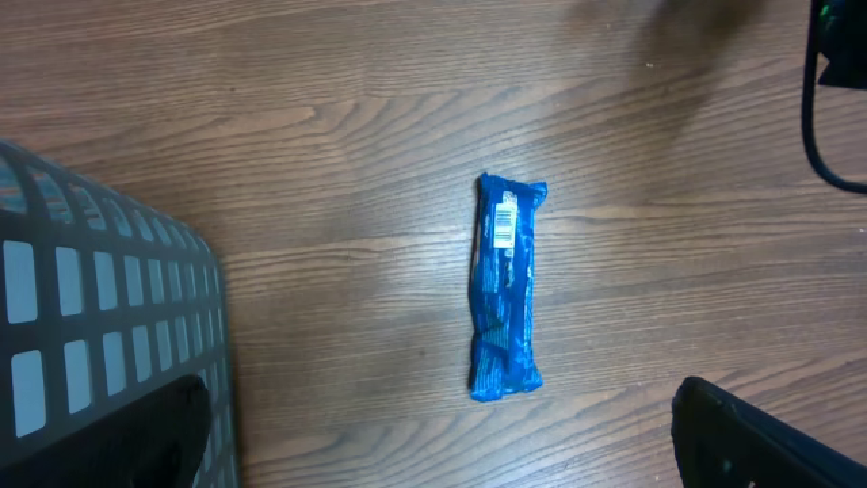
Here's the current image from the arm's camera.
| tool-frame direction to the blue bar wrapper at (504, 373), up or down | down |
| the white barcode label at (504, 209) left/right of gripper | right |
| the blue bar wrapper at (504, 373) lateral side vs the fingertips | right |
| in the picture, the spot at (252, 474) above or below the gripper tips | below |
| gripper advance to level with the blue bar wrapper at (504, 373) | 21.2 centimeters |
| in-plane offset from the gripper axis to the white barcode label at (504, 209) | right by 5.8 centimeters and down by 6.3 centimeters |
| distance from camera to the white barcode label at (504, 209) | 36.9 centimeters |
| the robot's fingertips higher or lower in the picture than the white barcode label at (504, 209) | lower |
